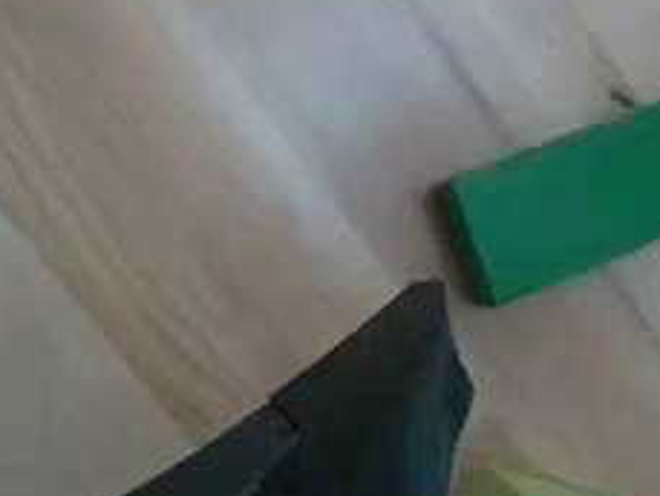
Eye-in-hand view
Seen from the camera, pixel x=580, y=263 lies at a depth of 16.0 centimeters.
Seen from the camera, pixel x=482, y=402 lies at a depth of 17.3 centimeters.
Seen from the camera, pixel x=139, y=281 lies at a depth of 16.6 centimeters.
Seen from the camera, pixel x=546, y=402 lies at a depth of 17.5 centimeters.
